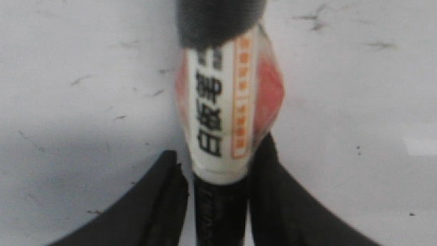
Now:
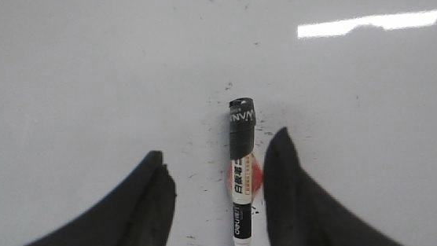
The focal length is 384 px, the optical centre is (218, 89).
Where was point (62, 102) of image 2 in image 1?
out of view
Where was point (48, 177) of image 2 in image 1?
out of view
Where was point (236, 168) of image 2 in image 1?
[205, 80]
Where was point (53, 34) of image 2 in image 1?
out of view
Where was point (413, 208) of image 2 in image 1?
out of view
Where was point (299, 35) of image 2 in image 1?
out of view
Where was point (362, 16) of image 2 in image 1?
out of view
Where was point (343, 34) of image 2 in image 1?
out of view
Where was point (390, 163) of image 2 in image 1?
out of view
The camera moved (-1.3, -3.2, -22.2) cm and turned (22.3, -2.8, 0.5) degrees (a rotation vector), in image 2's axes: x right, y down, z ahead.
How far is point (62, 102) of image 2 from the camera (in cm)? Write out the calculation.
Same point in image 1: out of view, so can't triangulate
Depth by eye ≈ 34.2 cm
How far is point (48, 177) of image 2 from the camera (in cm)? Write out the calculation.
Same point in image 1: out of view, so can't triangulate
Depth by eye ≈ 35.1 cm
